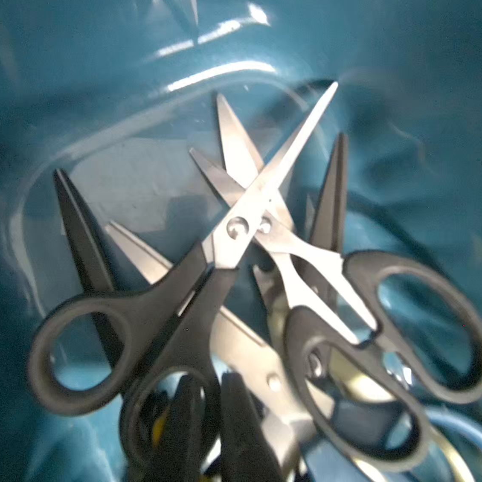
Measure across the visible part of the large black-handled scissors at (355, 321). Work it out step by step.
Physical size ~ 5.5 cm
Opposite edges: (294, 386), (413, 260)
Size in pixels = sqrt((413 - 294)**2 + (386 - 260)**2) = 173 px
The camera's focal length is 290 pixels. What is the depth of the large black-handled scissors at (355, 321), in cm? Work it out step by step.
Distance from the camera = focal length * physical size / size in pixels = 290 * 5.5 / 173 = 9.2 cm
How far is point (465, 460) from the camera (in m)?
0.11
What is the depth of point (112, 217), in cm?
11.0
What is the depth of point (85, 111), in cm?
10.3
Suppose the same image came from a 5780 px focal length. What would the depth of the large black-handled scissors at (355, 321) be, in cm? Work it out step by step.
Distance from the camera = focal length * physical size / size in pixels = 5780 * 5.5 / 173 = 183.8 cm
